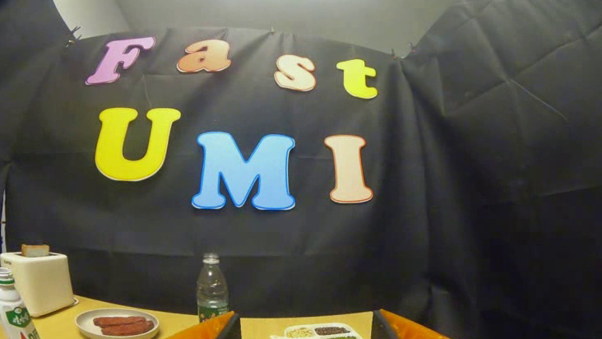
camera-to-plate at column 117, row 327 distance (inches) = 13
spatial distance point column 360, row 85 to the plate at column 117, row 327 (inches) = 52
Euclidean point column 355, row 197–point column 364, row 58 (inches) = 34
